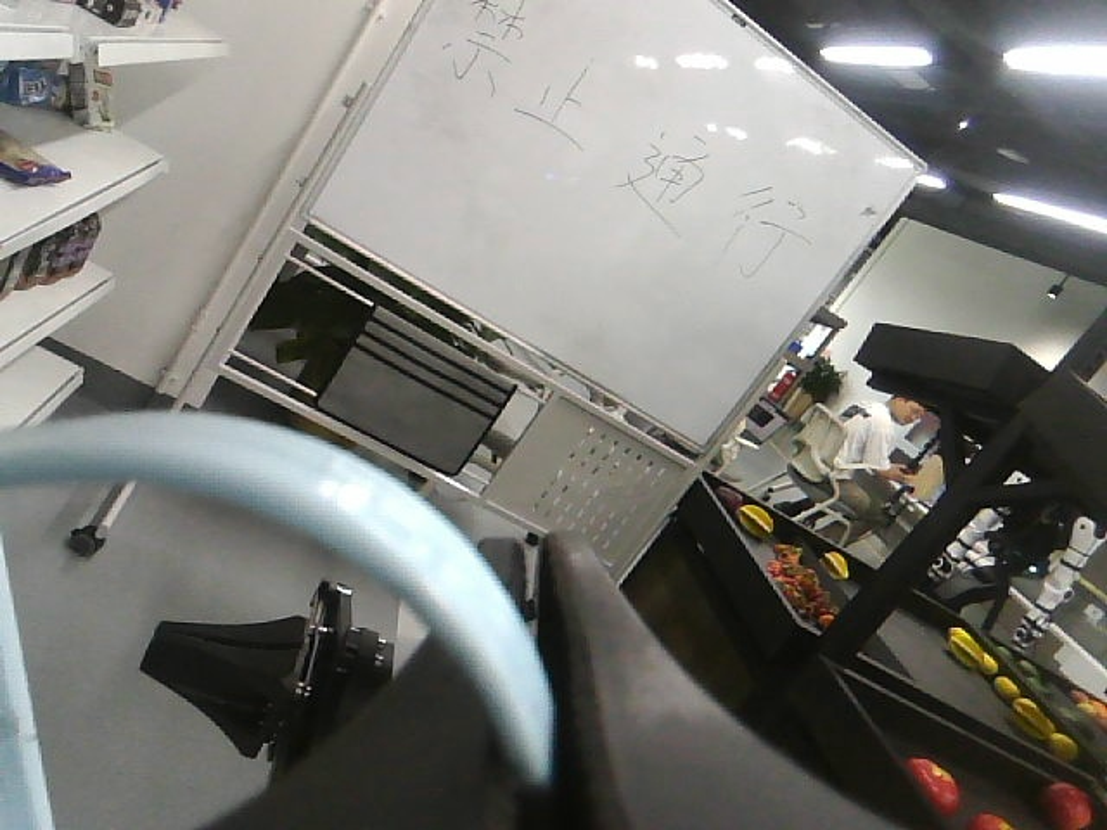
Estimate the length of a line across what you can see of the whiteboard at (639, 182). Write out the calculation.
Real span ≈ 115.2 cm
Opposite edges: (406, 46), (825, 292)
Span in the image = √((825 − 406)² + (292 − 46)²) = 486 px
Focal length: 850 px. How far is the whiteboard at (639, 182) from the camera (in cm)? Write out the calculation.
Depth = focal length × real span ÷ span in the image = 850 × 115.2 ÷ 486 = 201.5 cm
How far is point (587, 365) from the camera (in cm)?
211.6
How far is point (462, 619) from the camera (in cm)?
8.9
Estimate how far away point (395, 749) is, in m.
0.068
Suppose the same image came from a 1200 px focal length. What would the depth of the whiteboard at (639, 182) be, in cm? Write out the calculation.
Depth = focal length × real span ÷ span in the image = 1200 × 115.2 ÷ 486 = 284.4 cm
